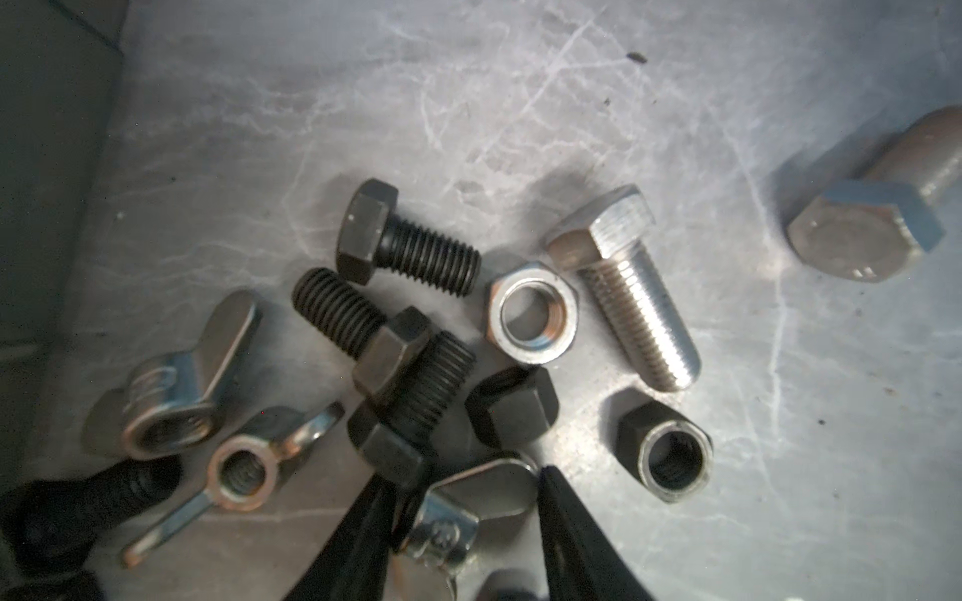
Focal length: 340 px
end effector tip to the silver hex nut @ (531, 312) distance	5.0 cm.
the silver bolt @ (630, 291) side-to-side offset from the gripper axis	Right by 4.1 cm.
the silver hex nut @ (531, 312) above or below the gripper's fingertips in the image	Above.
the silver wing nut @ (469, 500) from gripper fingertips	1.1 cm.
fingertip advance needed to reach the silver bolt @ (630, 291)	1.3 cm.
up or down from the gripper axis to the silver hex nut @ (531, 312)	Up.
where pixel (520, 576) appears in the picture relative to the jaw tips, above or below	Below.
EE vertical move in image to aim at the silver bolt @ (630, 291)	Up.
